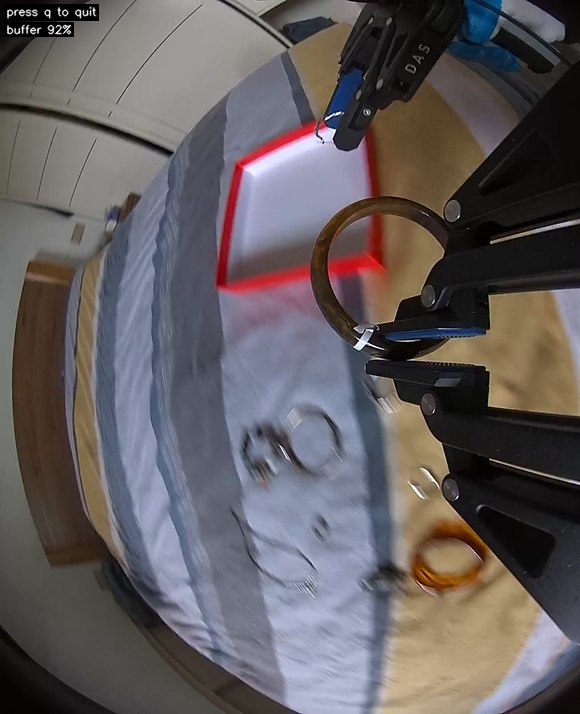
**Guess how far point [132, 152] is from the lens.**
105.0 centimetres

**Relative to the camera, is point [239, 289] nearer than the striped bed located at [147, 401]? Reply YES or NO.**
YES

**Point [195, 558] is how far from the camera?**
40.5 centimetres

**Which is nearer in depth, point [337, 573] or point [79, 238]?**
Point [337, 573]

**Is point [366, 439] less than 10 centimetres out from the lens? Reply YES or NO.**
NO

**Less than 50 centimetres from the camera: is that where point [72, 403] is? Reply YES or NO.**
NO

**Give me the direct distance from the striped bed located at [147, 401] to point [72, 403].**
90.5 centimetres

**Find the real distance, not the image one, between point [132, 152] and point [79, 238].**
75.6 centimetres

